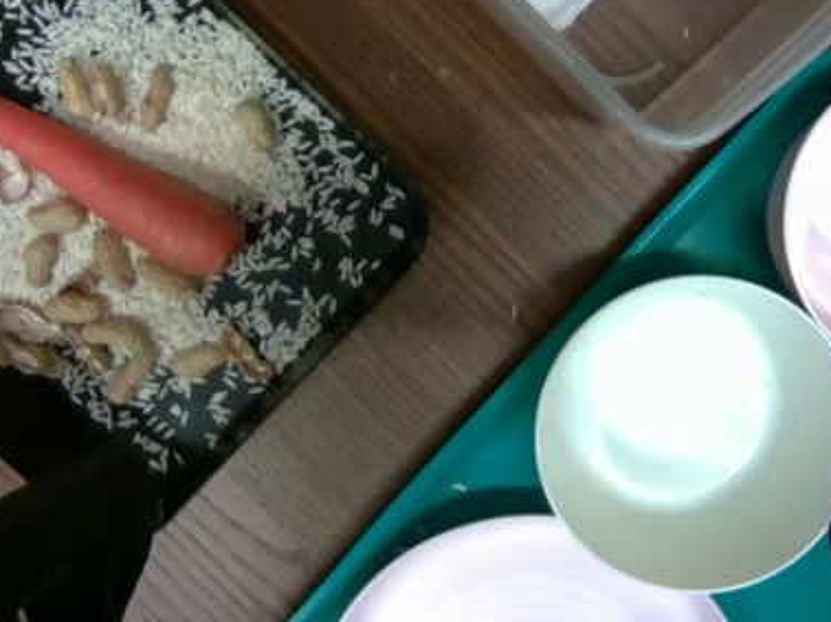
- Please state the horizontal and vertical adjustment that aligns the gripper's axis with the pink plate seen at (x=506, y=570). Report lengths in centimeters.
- Right: 0.5 cm, down: 19.5 cm.
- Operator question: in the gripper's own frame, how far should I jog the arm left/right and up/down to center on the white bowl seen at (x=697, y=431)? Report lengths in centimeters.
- Right: 8.4 cm, down: 13.5 cm.
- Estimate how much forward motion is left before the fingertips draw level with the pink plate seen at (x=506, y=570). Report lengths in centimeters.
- 13.9 cm.
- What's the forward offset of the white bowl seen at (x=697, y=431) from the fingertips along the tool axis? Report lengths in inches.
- 6.3 in.
